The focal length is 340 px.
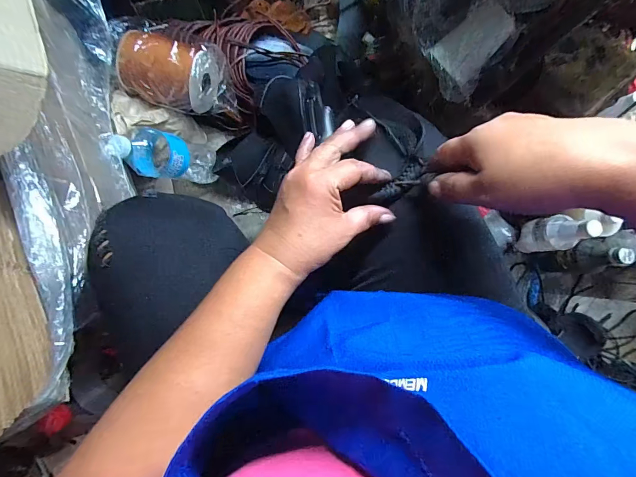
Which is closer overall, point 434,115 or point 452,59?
point 452,59

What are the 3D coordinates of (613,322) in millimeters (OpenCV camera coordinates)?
(659, 188, 764)

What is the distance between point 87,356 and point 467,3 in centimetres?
65.6

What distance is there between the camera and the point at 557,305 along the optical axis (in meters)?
0.775

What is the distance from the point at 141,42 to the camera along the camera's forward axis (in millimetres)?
558

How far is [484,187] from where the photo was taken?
225 millimetres

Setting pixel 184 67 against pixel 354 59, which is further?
pixel 354 59

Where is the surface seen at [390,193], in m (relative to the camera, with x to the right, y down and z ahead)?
(0.066, -0.041, 0.313)

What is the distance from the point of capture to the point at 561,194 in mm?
195

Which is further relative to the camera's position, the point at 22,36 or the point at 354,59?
the point at 354,59

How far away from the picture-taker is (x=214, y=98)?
67.3cm

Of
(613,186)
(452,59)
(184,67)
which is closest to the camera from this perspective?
(613,186)

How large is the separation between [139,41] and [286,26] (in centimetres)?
28.7

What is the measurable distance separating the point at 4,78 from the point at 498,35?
1.604 feet

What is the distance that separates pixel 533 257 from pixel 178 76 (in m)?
0.791

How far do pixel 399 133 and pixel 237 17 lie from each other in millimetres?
560

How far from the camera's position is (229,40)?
0.647 m

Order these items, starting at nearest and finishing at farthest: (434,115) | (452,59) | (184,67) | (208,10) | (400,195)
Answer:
(400,195), (452,59), (434,115), (184,67), (208,10)

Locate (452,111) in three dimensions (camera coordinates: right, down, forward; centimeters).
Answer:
(19.7, -18.5, 50.1)

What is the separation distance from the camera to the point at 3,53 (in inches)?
9.40

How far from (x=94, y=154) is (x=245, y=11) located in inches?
16.97

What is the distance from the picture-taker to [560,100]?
1.513 feet

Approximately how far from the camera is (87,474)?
0.208 m
